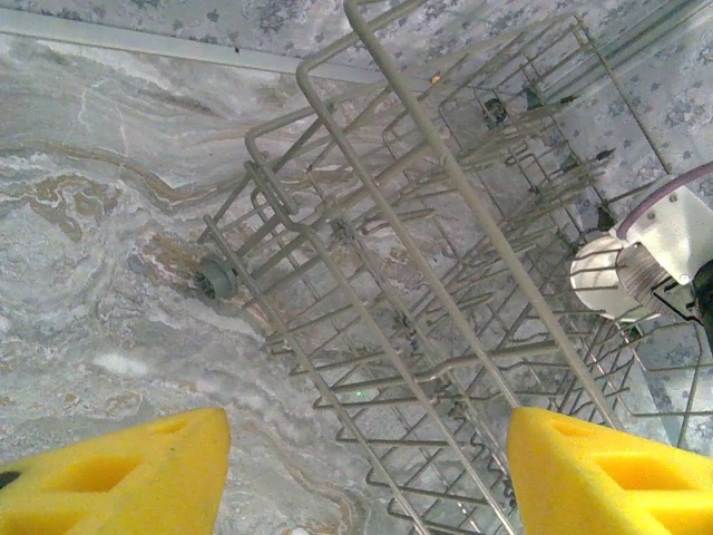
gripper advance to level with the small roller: 8.0 inches
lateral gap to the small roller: 4.2 inches left
